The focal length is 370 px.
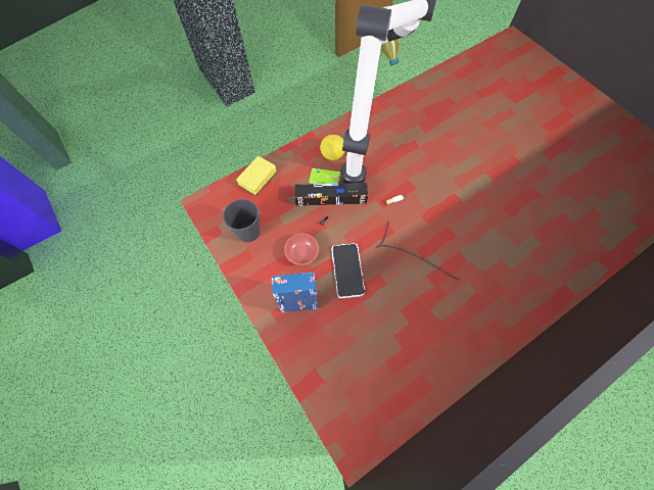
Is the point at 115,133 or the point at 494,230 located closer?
the point at 494,230

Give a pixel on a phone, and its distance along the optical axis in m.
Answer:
[347,271], 0.970 m

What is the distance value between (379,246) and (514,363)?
1.373ft

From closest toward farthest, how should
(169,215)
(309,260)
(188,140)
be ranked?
(309,260)
(169,215)
(188,140)

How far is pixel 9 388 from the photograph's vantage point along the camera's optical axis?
1742 millimetres

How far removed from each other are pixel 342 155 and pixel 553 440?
156.2cm

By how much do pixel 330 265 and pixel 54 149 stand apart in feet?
6.77

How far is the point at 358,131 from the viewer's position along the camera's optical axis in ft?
2.99

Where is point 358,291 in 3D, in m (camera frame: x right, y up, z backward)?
(0.080, -0.119, -0.947)

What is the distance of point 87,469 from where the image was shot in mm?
1603

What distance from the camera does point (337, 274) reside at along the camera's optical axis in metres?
0.97

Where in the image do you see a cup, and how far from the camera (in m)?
(242, 218), 1.019 m

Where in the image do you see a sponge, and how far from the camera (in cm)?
(257,176), 106.7 cm

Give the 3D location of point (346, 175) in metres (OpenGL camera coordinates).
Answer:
(0.057, 0.201, -1.064)

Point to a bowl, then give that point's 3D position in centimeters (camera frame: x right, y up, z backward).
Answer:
(301, 249), at (-6.8, -1.2, -100.2)

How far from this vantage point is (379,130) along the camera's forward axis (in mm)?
1176

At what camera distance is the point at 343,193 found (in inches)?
40.47

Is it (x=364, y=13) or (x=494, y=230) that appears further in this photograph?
(x=494, y=230)

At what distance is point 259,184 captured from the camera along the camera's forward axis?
3.467ft

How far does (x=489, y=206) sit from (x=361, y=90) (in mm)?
506

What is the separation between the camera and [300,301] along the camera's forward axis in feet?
2.83
